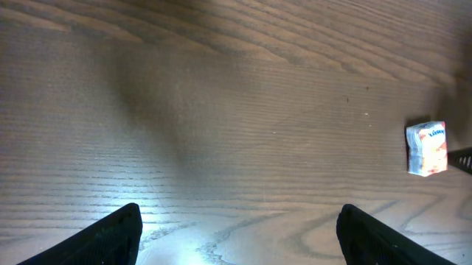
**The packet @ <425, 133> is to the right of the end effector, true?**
yes

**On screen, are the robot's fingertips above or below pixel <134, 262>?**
The robot's fingertips appear above pixel <134, 262> in the photo.

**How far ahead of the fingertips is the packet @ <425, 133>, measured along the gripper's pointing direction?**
That'd be 232 mm.

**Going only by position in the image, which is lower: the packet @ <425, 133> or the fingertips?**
In the image, the fingertips appear lower than the packet @ <425, 133>.

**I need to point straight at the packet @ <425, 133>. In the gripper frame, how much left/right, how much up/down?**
It's 266 mm right and 77 mm down in the gripper's frame.

